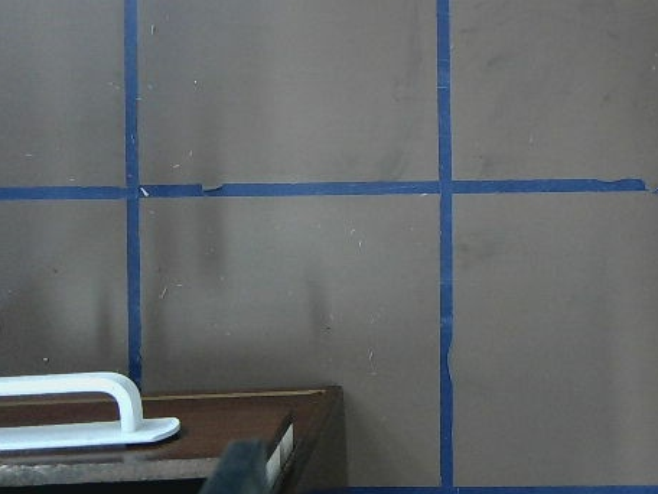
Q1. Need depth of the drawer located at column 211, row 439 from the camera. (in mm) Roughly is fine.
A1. About 419 millimetres.

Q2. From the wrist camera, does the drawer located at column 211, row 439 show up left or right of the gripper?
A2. Left.

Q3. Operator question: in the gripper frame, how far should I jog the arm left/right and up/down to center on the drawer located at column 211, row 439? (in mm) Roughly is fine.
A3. 142 millimetres to the left and 112 millimetres down.

